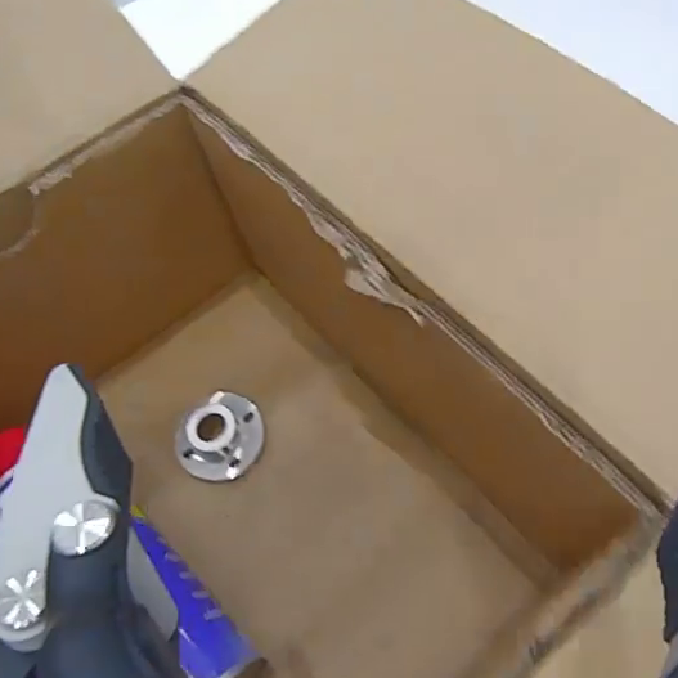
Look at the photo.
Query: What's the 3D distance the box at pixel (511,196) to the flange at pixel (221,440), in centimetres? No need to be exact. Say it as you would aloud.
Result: twenty-three centimetres
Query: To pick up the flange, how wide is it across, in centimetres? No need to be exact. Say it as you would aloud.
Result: six centimetres
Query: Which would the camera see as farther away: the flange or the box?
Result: the flange
